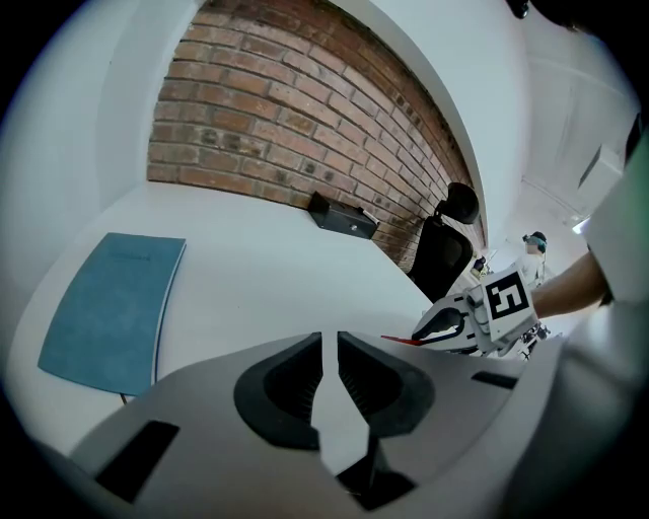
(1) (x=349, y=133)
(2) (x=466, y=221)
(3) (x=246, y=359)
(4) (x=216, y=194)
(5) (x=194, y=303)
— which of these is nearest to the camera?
(3) (x=246, y=359)

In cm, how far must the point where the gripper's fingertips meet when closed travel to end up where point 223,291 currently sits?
15.3

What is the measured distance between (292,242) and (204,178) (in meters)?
0.352

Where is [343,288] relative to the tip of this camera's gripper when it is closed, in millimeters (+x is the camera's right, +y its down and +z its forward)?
(24, 5, 176)

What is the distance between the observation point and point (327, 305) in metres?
0.235

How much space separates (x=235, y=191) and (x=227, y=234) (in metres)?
0.254

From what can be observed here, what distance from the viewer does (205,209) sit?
290mm

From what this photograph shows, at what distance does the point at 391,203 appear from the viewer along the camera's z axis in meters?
0.734

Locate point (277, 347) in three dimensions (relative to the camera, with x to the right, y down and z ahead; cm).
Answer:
(-2.9, 5.3, 8.0)

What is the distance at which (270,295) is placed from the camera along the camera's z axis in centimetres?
20.3

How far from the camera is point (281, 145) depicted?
15.63 inches

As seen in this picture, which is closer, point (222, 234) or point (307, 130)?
point (222, 234)

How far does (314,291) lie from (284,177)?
405 mm

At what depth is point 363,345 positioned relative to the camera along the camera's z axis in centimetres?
8.0

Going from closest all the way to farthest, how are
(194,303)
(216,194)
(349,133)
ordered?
(194,303) < (216,194) < (349,133)

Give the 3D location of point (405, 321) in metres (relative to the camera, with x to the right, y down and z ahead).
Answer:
(0.161, 0.132, 0.282)

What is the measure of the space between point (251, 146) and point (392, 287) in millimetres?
560

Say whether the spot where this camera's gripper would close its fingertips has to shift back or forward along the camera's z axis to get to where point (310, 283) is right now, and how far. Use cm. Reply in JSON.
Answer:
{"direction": "forward", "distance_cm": 14.9}

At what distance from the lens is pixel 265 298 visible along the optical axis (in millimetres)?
195

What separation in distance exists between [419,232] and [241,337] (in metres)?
1.206

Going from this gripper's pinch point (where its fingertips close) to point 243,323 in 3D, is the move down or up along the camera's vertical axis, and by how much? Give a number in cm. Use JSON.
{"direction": "down", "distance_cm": 2.2}

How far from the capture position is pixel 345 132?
44.0cm

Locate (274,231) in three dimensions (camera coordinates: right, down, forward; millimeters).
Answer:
(-122, -61, 344)

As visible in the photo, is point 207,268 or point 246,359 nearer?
point 246,359

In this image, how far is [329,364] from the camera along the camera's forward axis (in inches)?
6.26

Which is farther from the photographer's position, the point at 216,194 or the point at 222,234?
the point at 216,194

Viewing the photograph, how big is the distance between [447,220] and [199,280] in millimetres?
970
